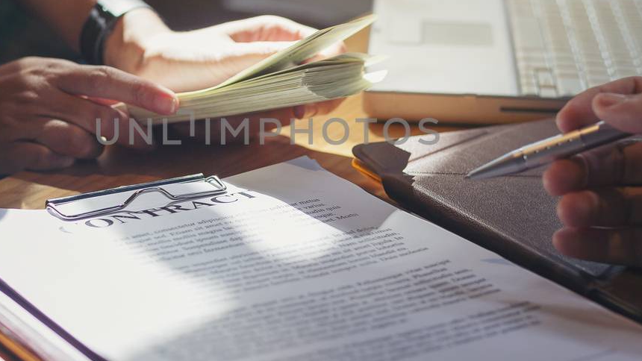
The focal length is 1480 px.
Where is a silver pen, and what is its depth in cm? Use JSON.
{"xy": [587, 138], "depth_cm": 66.5}
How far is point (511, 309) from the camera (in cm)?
62.5
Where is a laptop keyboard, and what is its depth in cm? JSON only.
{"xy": [589, 40], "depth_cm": 95.1}
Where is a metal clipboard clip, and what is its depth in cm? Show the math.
Location: (131, 195)
Edges: (45, 209), (222, 183)
Span in the image = sqrt((222 - 45)**2 + (209 - 183)**2) = 179 px
Physical span ~ 8.7 cm
Distance = focal length * physical span / span in the image = 1480 * 8.7 / 179 = 71.9 cm
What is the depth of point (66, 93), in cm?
81.4
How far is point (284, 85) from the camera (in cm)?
77.1
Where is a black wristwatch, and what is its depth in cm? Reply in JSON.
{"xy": [105, 24], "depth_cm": 94.8}
